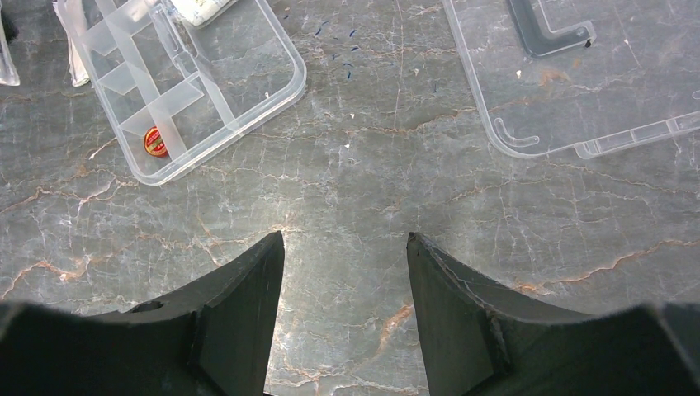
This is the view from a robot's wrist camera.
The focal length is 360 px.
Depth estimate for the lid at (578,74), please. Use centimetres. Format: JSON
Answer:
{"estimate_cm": 24.6}
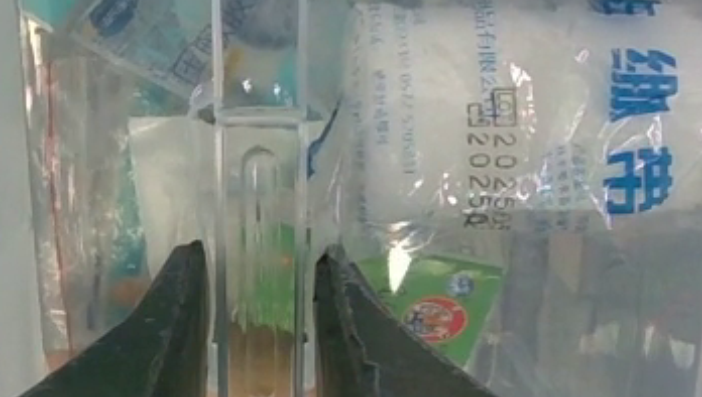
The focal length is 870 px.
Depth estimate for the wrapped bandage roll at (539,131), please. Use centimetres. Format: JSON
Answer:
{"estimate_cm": 12.8}
